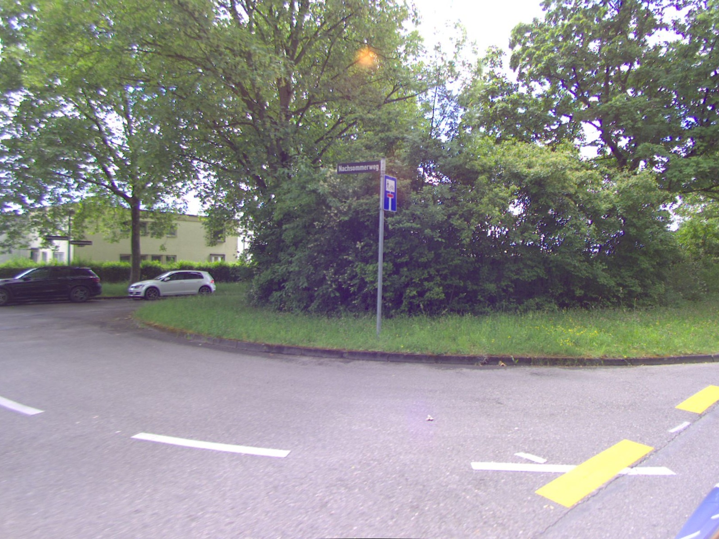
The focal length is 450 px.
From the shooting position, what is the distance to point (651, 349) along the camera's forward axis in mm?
7306

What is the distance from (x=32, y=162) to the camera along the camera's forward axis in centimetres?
1948

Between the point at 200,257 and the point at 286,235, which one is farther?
the point at 200,257

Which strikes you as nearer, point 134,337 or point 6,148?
point 134,337

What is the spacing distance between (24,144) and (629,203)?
21.8 m

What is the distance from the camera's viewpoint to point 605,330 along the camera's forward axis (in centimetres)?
841

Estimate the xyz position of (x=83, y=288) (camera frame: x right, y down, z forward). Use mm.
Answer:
(-12700, 823, 20915)

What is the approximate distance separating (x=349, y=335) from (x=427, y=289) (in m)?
2.92

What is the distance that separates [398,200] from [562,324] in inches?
169

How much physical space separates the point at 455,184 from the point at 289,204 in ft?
13.1

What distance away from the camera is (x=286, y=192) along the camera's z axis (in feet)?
38.5

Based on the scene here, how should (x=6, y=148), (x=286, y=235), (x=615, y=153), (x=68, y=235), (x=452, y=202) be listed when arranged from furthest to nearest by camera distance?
(x=68, y=235) > (x=6, y=148) > (x=615, y=153) > (x=286, y=235) > (x=452, y=202)

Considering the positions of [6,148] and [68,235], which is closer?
[6,148]

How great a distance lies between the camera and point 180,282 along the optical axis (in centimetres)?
2352

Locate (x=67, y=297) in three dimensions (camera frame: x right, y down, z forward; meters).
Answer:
(-13.29, 1.21, 20.72)

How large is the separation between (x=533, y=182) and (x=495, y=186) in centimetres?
107

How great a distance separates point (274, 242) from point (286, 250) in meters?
2.31

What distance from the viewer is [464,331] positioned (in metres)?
8.15

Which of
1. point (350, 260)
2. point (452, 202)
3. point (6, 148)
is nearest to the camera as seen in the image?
point (452, 202)

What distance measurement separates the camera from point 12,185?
64.6 feet

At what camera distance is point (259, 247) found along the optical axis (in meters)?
15.1

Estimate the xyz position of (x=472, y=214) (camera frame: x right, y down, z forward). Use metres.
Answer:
(2.45, -1.14, 9.58)

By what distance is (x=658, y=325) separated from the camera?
9.11m
